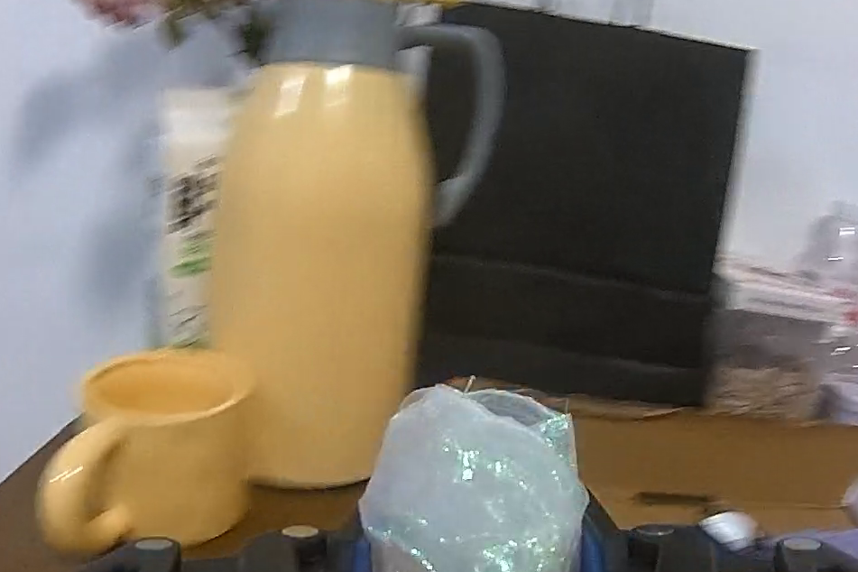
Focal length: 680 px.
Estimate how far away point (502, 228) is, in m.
0.513
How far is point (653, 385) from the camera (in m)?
0.535
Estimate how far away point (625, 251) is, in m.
0.512
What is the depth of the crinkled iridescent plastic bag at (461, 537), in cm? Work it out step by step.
Real size ≈ 4.0 cm
Opposite edges: (365, 528), (578, 548)
Apparent size = √((578 - 365)² + (548 - 528)²) = 214 px
Depth = focal length × real size / apparent size = 680 × 4.0 / 214 = 12.7 cm
